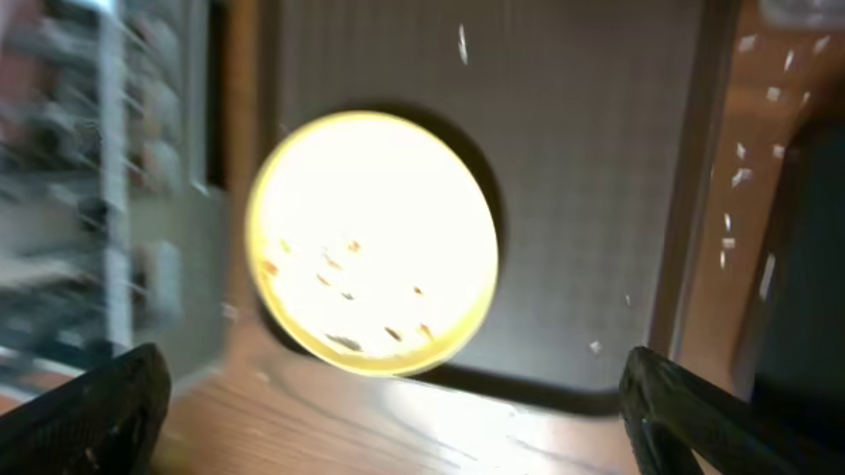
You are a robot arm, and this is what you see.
Q: lateral offset of the black tray seen at (572, 105) from the end effector's fingertips. In m, please. Roughly is fine. Count right as positive.
Answer: 0.11
Left or right: which way must the jaws travel to line up with the yellow plate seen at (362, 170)?
Answer: left
How much more must the gripper move forward for its fingers to be level with the black tray seen at (572, 105) in m? Roughly is fine.
Answer: 0.22
What is the remaining forward travel for the fingers to reach the yellow plate in m? Roughly is fine.
Answer: 0.24
